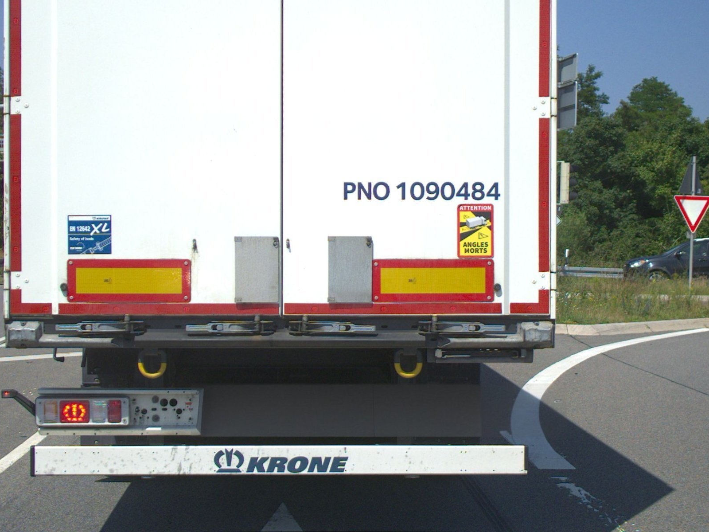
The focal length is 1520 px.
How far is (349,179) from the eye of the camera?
718cm

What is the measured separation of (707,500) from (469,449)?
1453 mm

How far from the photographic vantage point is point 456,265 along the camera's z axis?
7237 millimetres

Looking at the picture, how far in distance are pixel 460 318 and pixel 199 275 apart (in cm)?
122

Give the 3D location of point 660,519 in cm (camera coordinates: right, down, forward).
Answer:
(172, 142, 857)

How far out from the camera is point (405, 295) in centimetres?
697

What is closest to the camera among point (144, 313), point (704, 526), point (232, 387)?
point (144, 313)

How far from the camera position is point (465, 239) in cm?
741

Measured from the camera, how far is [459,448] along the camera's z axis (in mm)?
9347

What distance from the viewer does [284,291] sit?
721 centimetres

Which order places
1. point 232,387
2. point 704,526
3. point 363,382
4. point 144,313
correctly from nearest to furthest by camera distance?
point 144,313, point 704,526, point 232,387, point 363,382

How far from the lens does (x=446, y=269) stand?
706 cm

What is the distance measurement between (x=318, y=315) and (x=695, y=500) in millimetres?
3381

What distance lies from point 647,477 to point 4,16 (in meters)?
5.36

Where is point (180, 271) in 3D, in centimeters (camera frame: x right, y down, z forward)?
(-80, 3, 700)

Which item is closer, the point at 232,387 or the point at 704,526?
the point at 704,526

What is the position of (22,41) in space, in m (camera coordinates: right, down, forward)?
(-1.52, -1.02, 6.91)

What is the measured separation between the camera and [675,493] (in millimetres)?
9466

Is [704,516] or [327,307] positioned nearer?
[327,307]

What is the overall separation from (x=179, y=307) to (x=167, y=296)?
0.24ft

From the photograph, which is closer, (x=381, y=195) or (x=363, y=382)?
(x=381, y=195)

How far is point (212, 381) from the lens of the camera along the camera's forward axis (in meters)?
9.55

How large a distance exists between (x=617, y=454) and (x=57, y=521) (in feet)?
16.0
